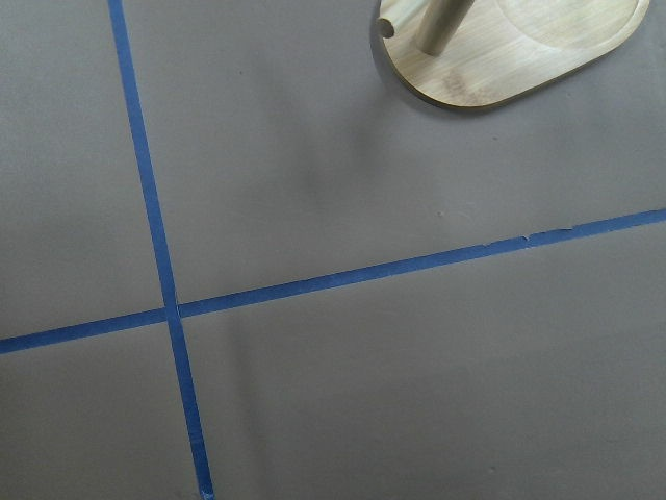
Seen from the camera, the spot at pixel x=483, y=340 lies at a depth of 36.1cm.
The estimated depth of the spot at pixel x=487, y=303 from the camera is 36.2cm.
The spot at pixel x=310, y=233 is at a depth of 35.7cm.
